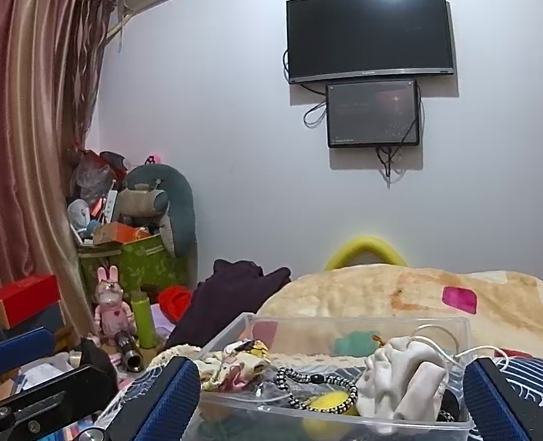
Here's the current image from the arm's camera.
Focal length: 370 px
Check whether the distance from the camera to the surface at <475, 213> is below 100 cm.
No
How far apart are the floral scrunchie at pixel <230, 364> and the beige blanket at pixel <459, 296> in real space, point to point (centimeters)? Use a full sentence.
distance from the floral scrunchie at pixel <230, 364> to the beige blanket at pixel <459, 296> is roughly 66.6 cm
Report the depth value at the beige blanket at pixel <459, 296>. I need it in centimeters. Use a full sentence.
Relative to the camera, the beige blanket at pixel <459, 296> sits at a depth of 74.7 cm.
